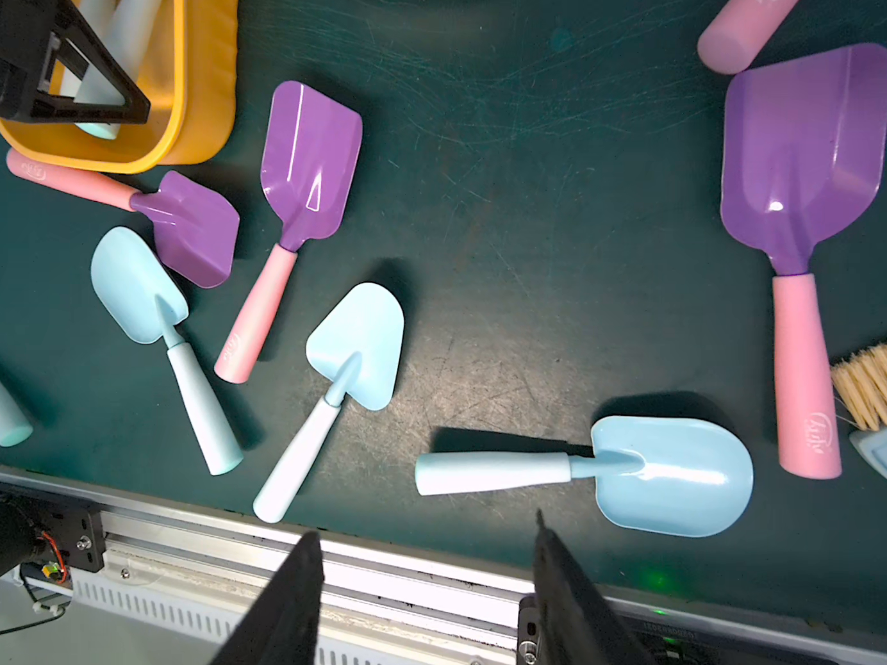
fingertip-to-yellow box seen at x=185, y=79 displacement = Left: 13.6 cm; up: 9.3 cm; forward: 21.4 cm.
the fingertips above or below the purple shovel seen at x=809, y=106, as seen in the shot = Below.
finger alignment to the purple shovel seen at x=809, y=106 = Right: 19.1 cm; up: 8.1 cm.
